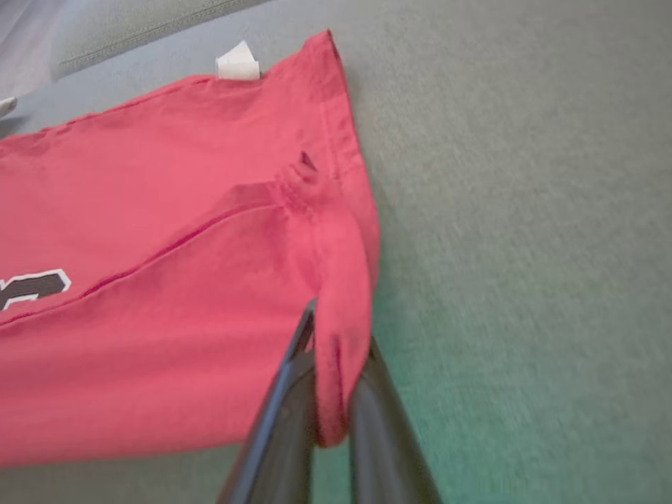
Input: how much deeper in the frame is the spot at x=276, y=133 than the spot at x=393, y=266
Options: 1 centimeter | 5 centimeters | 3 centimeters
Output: 5 centimeters
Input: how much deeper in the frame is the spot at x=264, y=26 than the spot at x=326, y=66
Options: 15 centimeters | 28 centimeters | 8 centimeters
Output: 8 centimeters
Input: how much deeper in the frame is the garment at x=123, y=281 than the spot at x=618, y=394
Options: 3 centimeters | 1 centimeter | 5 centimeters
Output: 3 centimeters
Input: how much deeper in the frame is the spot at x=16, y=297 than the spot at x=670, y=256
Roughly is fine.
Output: 2 centimeters
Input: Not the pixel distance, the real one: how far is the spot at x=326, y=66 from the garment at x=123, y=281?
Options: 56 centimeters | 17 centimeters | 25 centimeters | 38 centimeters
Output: 17 centimeters
